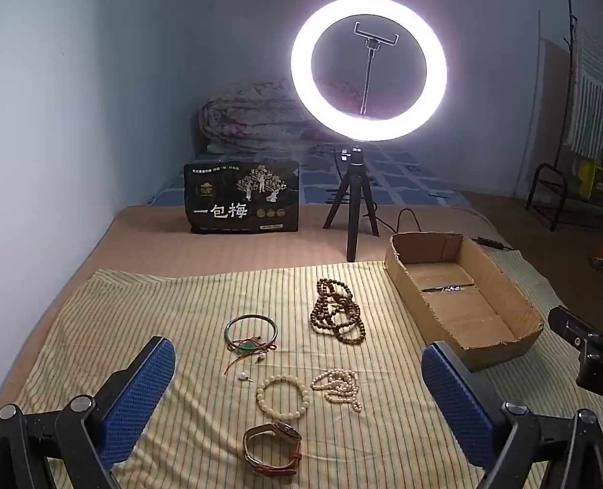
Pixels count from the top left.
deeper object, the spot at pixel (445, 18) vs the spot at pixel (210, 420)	The spot at pixel (445, 18)
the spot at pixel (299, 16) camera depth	122.7cm
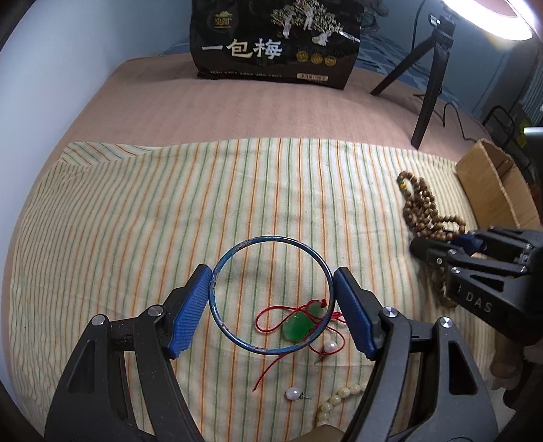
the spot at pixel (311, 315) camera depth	12.4cm
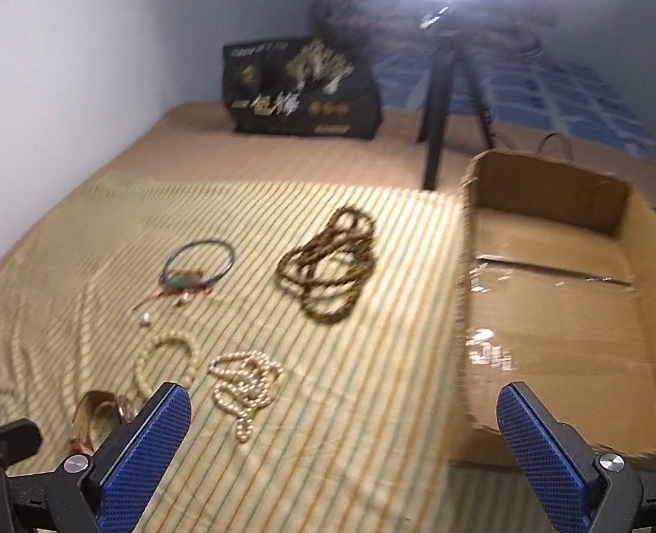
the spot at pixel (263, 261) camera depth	31.4cm
